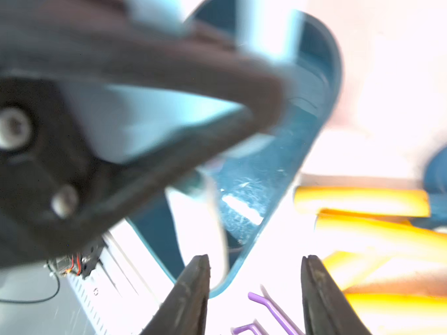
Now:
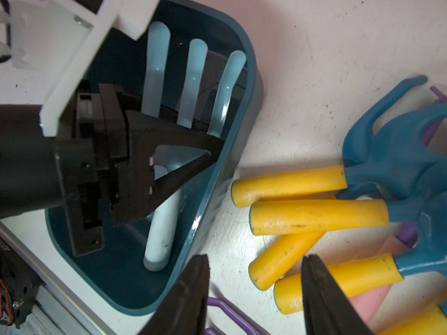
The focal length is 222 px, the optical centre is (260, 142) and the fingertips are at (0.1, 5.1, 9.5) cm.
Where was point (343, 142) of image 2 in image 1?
[426, 165]
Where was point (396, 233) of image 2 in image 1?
out of view
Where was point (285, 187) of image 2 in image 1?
[354, 203]
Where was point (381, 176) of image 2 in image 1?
out of view
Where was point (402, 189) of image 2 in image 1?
out of view
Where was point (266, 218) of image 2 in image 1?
[327, 231]
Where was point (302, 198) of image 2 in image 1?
[370, 217]
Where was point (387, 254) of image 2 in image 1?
out of view
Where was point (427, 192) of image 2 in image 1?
out of view
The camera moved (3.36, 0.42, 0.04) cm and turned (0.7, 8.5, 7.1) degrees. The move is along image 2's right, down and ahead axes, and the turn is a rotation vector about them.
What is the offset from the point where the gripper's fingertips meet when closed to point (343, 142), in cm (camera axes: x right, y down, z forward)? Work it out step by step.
In image 1: (426, 165)
Lens distortion: small
Without the rotation = (426, 165) rotated by (-0.7, -8.5, -7.1) degrees = (381, 149)
Parallax in x = 381 - 343 = 38 px
Pixels from centre = 381 - 260 = 121 px
Depth = (focal length * move right - pixels from centre * move ahead) / parallax = (222 * 3.36 - 121 * 0.04) / 38 = (745.92 - 4.84) / 38 = 741.08 / 38 = 19.5 cm
Right of the camera = (x - centre x) * depth / focal length = (343 - 260) * 19.5 / 222 = 7.3 cm
Down from the camera = (y - centre y) * depth / focal length = (142 - 142) * 19.5 / 222 = 0.0 cm
Offset = (right, down, depth) - fingertips = (7.3, 0.0, 19.5) - (0.1, 5.1, 9.5) = (7.2, -5.1, 10.0) cm
Between the fingers? no
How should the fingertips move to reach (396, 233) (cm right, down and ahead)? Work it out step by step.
In image 1: out of view, so can't triangulate
Estimated depth: about 17.6 cm
Right of the camera: about 10.8 cm
Down from the camera: about 6.8 cm
Offset = (right, down, depth) - fingertips = (10.8, 6.8, 17.6) - (0.1, 5.1, 9.5) = (10.7, 1.7, 8.1) cm
Between the fingers? no
